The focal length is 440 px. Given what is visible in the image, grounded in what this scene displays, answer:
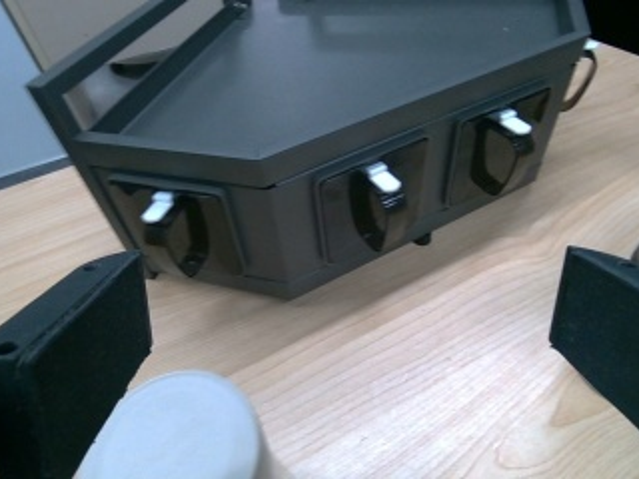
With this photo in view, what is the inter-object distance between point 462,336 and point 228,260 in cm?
17.3

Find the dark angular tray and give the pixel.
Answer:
(350, 102)

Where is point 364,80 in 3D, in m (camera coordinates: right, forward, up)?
(0.035, 0.345, 0.126)

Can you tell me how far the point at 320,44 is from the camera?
1.312 ft

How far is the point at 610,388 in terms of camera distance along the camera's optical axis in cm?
8.5

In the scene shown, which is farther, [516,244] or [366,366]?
[516,244]

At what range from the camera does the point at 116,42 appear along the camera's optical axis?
308 millimetres

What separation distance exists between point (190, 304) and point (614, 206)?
370 mm

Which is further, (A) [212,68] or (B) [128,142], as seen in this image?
(A) [212,68]

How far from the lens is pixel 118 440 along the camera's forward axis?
0.140m

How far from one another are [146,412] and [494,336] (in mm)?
239

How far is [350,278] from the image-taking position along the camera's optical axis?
35.2cm

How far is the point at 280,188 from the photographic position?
255mm

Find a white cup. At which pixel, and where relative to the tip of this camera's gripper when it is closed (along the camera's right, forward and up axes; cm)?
[170, 428], offset (-5.5, 2.7, -5.5)

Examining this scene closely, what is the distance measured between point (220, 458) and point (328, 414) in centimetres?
15.4

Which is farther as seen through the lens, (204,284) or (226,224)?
(204,284)

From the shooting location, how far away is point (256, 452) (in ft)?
0.435

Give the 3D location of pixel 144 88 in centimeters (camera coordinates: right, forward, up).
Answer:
(-14.5, 35.3, 12.5)

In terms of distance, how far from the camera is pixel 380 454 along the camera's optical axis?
0.256 metres
